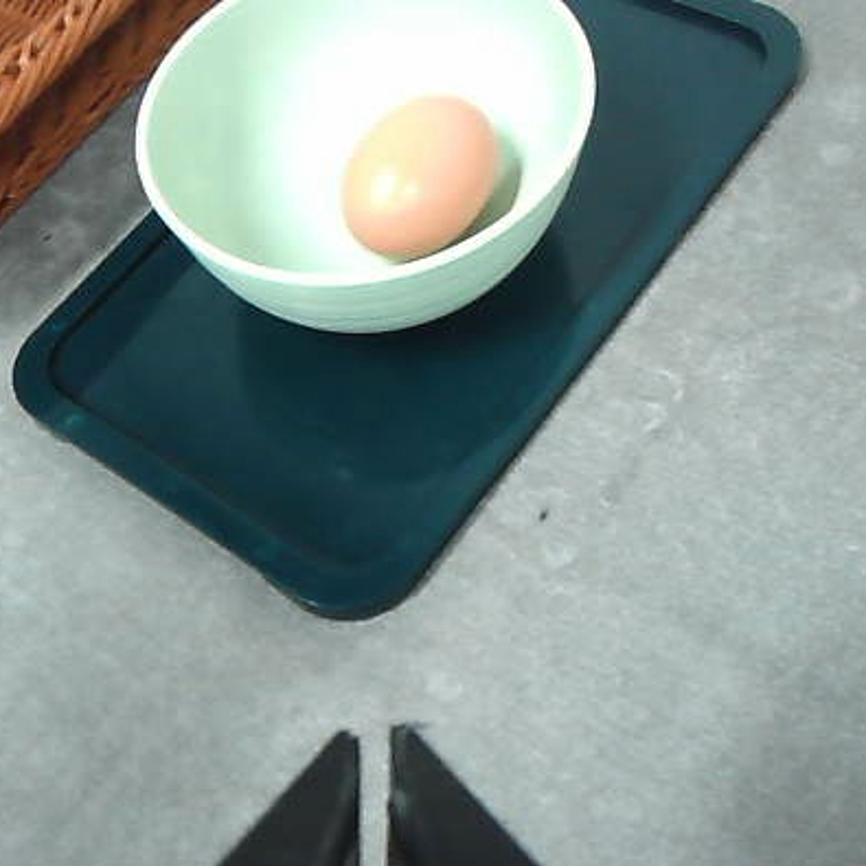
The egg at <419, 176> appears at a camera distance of 0.29 m.
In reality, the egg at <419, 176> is 0.05 m wide.
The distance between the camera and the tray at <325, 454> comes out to 0.31 m.
